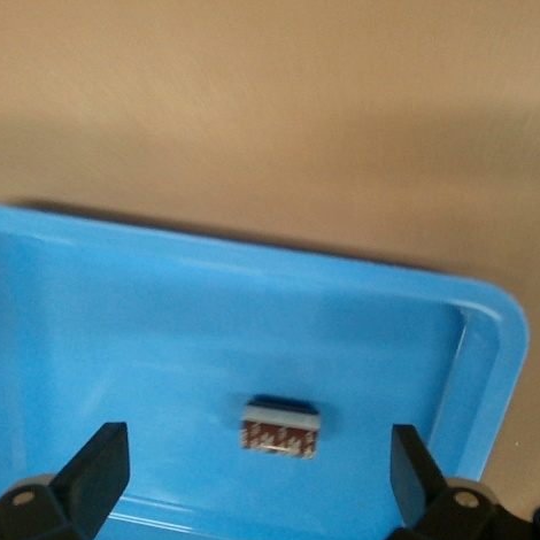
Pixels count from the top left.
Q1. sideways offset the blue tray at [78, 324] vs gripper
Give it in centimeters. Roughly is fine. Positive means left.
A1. +12

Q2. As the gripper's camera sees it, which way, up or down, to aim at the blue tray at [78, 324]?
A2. up

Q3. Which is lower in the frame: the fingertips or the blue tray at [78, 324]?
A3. the fingertips

